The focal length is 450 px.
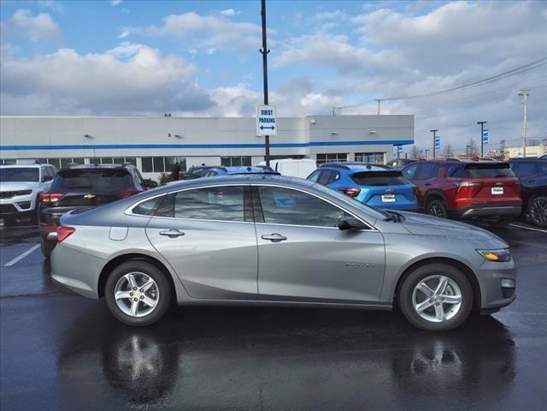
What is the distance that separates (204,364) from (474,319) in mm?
2824

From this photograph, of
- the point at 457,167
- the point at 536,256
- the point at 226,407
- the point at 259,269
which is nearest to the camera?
the point at 226,407

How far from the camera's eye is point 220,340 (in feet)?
14.2

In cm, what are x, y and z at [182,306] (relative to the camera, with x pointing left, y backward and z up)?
(100, -493, -110)

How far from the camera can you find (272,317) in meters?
4.90

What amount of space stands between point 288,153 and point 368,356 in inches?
1594

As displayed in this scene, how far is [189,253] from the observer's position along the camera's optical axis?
4.45m

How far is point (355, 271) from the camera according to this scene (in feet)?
14.1

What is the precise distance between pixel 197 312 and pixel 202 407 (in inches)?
75.7

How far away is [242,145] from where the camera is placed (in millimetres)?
42875

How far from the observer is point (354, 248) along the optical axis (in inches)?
170

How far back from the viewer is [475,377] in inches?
140

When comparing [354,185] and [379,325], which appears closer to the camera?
[379,325]

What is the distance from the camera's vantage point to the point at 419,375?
3.59 metres

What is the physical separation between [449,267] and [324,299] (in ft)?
4.06

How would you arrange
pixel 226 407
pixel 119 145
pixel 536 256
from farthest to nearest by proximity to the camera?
1. pixel 119 145
2. pixel 536 256
3. pixel 226 407

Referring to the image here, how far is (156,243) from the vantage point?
14.7 feet

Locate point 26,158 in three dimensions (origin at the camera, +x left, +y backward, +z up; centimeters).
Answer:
(2225, -4047, 420)

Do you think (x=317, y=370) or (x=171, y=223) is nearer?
(x=317, y=370)

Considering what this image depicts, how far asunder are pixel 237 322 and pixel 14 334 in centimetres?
227

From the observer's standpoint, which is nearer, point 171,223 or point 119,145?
point 171,223

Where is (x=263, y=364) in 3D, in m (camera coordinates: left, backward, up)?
(0.08, -3.82, -1.35)

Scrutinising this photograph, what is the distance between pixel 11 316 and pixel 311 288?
11.5 feet
